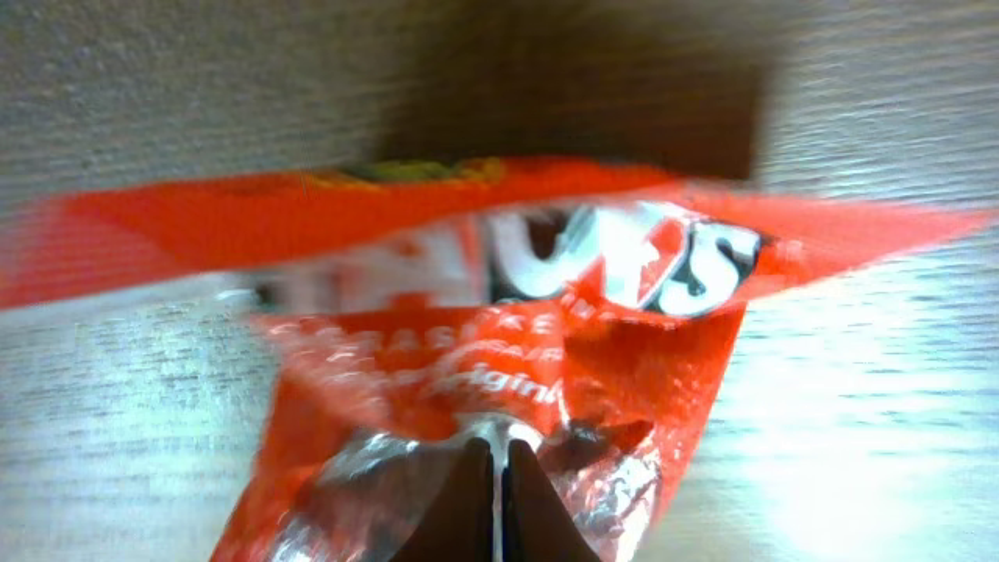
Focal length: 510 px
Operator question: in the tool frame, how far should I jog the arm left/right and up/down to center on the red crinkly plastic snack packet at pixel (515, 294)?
right: 0.004 m, up: 0.031 m
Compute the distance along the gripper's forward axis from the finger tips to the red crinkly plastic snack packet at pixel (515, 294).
roughly 0.009 m
